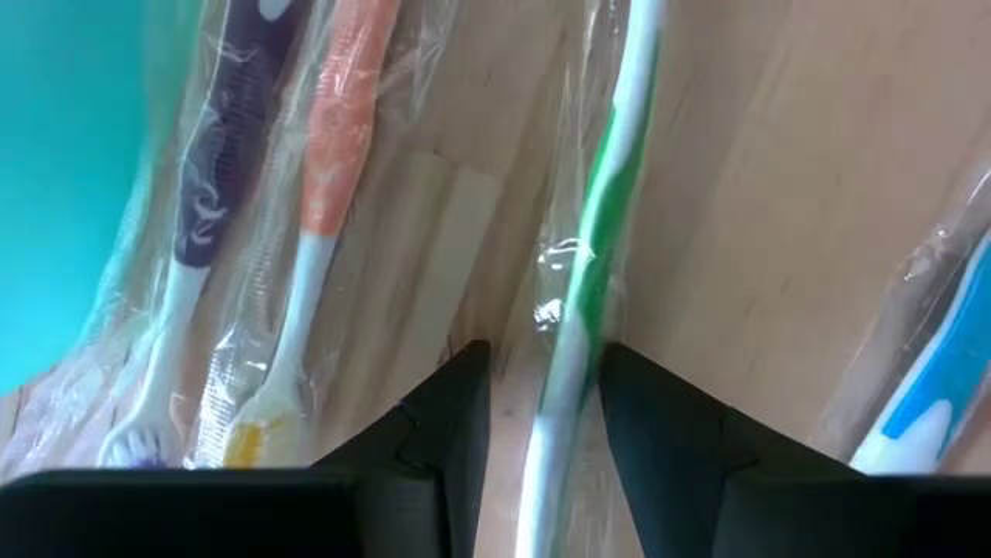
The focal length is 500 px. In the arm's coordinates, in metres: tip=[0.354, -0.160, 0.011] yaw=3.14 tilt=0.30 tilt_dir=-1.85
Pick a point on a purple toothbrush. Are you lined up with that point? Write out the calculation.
Purple toothbrush: at (211, 186)
Going straight down, the gripper lands at: (544, 370)
Gap right in the image ≈ -0.066 m
Gap up in the image ≈ 0.039 m
Image right, in the arm's axes = (cos(yaw), sin(yaw)) = (cos(3.14), sin(3.14)) = (-1.000, 0.002)
Image up, in the arm's axes = (-sin(yaw), cos(yaw)) = (-0.002, -1.000)
Move = gap right × image right + gap up × image up = -0.066 × (-1.000, 0.002) + 0.039 × (-0.002, -1.000) = (0.066, -0.039) m
New position = tip + move = (0.354, -0.160) + (0.066, -0.039) = (0.420, -0.199) m
Distance to move = √(0.066² + (-0.039)²) = 0.077 m
Lined up (within 0.02 m)? 0.077 ≥ 0.02, so no
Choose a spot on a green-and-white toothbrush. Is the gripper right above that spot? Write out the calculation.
Green-and-white toothbrush: at (606, 202)
Going straight down, the gripper lands at: (544, 370)
Gap right in the image ≈ 0.011 m
Gap up in the image ≈ 0.035 m
Image right, in the arm's axes = (cos(yaw), sin(yaw)) = (cos(3.14), sin(3.14)) = (-1.000, 0.002)
Image up, in the arm's axes = (-sin(yaw), cos(yaw)) = (-0.002, -1.000)
Move = gap right × image right + gap up × image up = 0.011 × (-1.000, 0.002) + 0.035 × (-0.002, -1.000) = (-0.011, -0.035) m
New position = tip + move = (0.354, -0.160) + (-0.011, -0.035) = (0.343, -0.195) m
Distance to move = √((-0.011)² + (-0.035)²) = 0.037 m
Lined up (within 0.02 m)? 0.037 ≥ 0.02, so no
